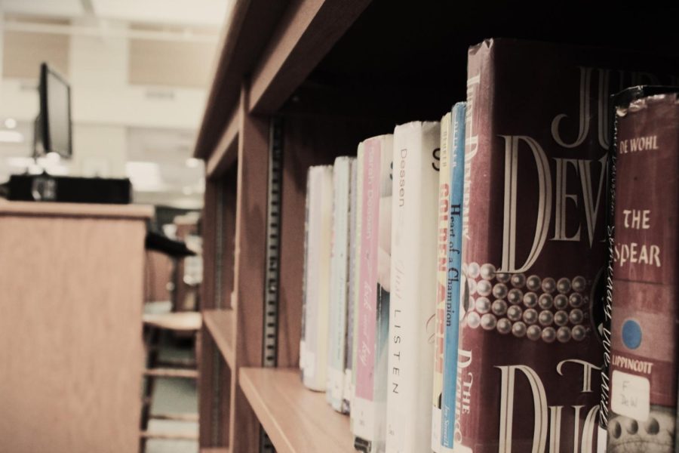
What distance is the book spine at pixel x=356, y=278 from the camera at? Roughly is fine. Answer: Somewhere near 73 cm.
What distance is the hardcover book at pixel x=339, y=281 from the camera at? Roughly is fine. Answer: Somewhere near 78 cm.
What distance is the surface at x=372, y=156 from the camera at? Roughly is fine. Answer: Somewhere near 70 cm.
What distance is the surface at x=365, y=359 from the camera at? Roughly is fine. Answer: Somewhere near 70 cm.
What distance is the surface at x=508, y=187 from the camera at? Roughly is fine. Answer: Somewhere near 57 cm.
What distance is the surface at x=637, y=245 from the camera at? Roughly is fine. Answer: Somewhere near 53 cm.
